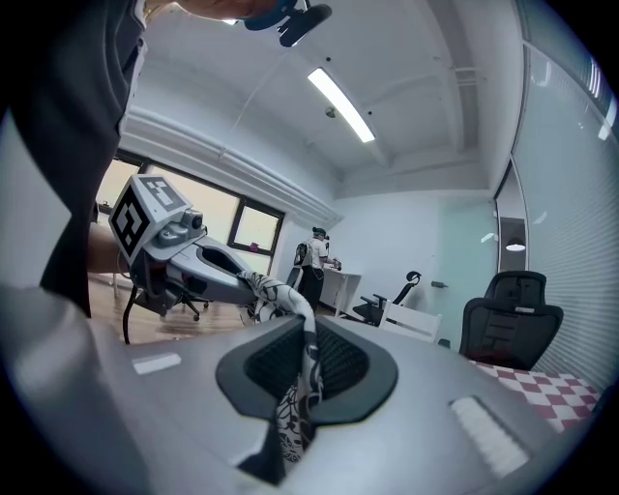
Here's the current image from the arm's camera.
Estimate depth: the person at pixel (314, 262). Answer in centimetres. 223.6 centimetres
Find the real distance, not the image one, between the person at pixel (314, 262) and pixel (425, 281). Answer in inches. 68.5 inches
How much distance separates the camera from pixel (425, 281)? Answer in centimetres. 185.2 centimetres
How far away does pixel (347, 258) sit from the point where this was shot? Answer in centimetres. 295.2 centimetres
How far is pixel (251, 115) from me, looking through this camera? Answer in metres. 1.999 metres
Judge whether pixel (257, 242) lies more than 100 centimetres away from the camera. yes
